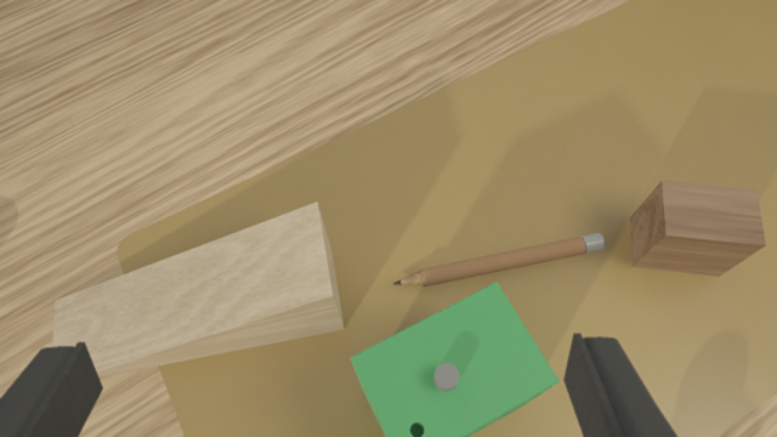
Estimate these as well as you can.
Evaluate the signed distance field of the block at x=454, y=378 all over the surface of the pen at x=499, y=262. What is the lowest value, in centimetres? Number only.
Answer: 2.6
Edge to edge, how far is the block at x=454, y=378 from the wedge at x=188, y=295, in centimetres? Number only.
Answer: 3.2
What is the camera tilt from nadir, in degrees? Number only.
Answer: 25
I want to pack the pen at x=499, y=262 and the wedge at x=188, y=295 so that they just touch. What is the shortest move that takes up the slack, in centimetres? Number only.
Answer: 3.1
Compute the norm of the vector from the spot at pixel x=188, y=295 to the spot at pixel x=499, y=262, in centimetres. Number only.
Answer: 16.3
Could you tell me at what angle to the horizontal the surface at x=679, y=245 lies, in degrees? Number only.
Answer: 90
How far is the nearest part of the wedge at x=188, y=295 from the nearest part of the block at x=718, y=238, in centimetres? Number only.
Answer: 16.4
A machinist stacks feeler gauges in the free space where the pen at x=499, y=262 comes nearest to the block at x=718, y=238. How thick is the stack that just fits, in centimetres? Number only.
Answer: 1.7
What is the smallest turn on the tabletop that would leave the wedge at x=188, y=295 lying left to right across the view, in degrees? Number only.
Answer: 11
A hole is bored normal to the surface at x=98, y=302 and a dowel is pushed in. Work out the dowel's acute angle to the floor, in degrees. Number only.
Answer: 69
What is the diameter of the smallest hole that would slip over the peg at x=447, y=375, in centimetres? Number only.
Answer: 0.9
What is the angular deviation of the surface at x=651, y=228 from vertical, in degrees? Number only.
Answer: 0
